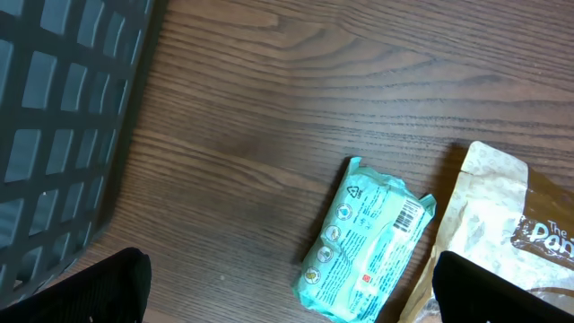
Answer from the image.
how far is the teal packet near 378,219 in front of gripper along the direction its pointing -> Around 11.3 cm
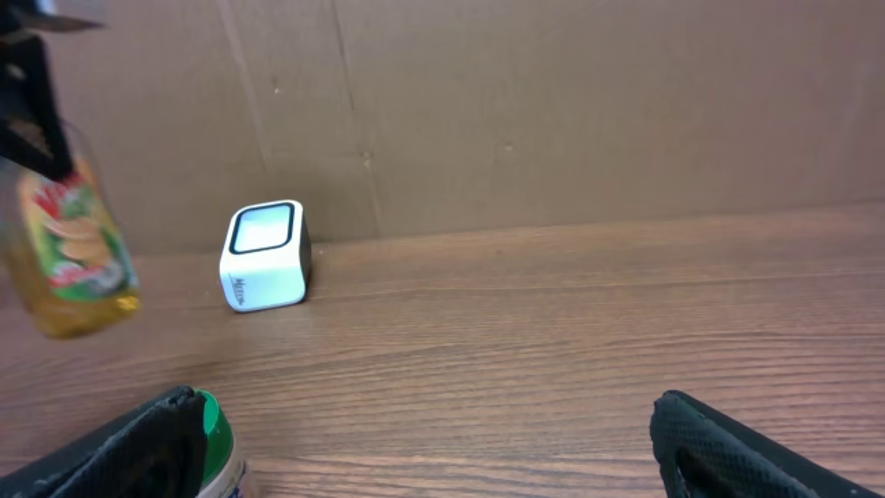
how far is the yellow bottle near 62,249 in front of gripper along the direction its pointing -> Around 17.4 cm
